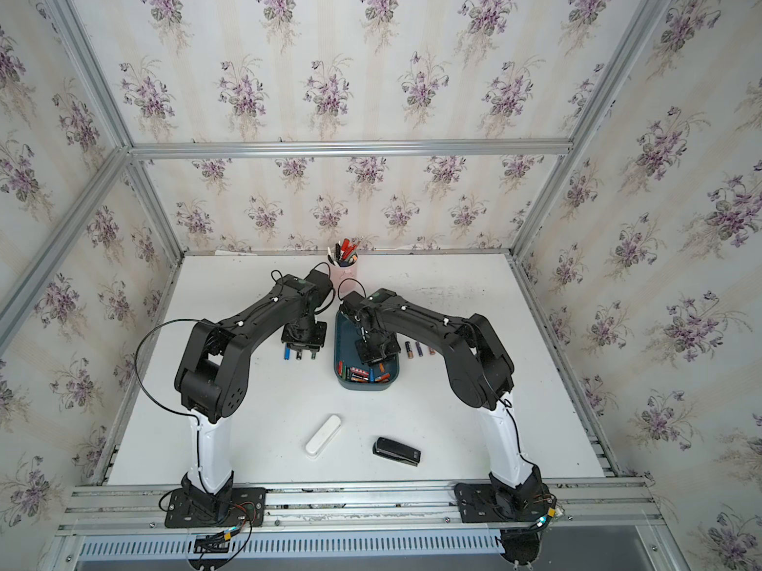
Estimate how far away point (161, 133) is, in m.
0.944
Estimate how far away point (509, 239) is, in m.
1.251
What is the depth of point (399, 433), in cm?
85.1
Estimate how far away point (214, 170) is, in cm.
103.5
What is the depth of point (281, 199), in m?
1.112
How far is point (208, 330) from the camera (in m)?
0.528
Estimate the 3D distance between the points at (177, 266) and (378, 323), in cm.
82.8
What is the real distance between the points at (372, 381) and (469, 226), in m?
0.645
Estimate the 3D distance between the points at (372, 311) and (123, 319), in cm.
70.1
